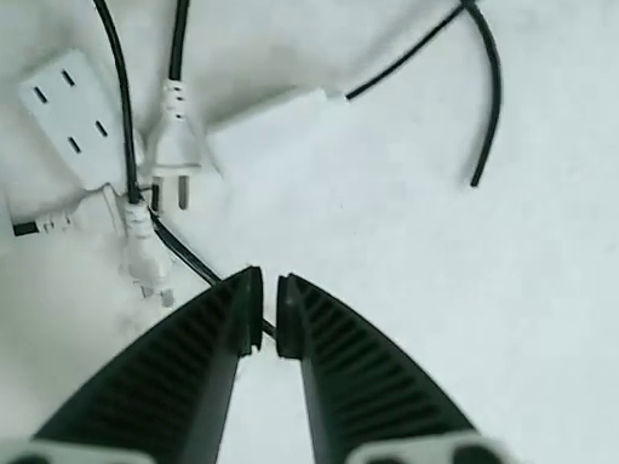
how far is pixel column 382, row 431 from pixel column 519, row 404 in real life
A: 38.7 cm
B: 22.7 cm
B

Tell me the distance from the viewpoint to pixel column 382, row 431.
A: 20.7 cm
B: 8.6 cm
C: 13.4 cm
B

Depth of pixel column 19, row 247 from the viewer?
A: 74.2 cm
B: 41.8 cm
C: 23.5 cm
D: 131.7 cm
C

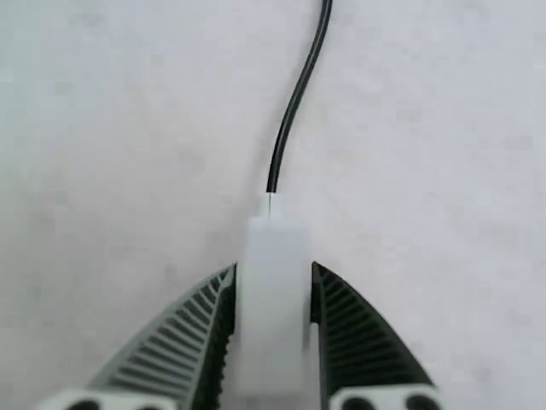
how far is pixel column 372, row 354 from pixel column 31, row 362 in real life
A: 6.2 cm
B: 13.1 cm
B

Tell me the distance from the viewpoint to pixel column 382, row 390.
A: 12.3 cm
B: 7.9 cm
B

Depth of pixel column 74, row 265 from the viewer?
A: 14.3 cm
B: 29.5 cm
A

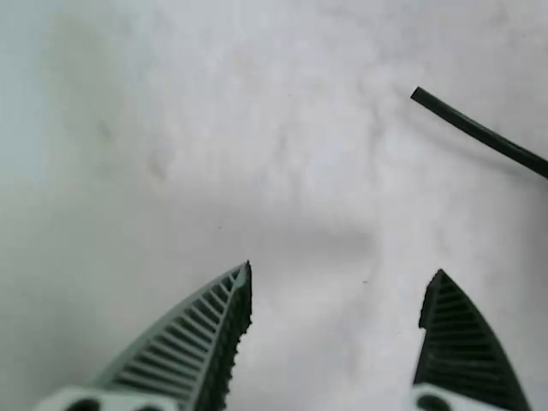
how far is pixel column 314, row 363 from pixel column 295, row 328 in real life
1.5 cm.

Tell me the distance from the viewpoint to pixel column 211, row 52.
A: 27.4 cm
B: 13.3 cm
B

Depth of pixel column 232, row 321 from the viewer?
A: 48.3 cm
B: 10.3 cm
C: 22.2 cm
B

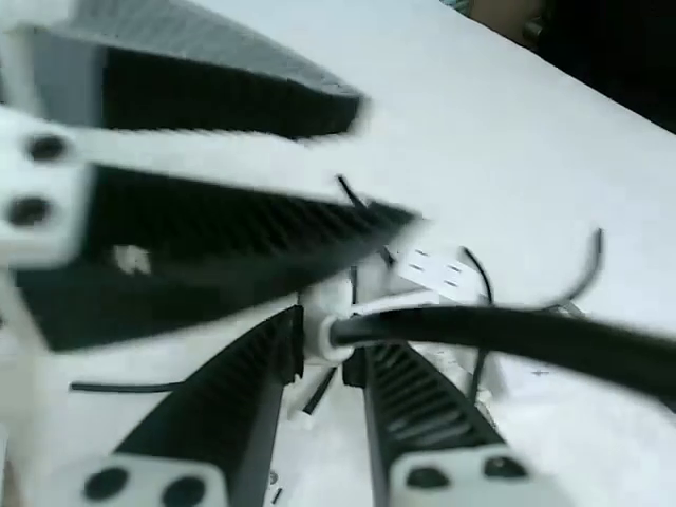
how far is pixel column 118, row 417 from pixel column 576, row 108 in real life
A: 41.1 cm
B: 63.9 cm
A

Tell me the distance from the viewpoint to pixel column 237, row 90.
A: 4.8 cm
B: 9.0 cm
B

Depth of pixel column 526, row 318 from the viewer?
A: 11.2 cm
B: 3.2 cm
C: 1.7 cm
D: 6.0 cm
D

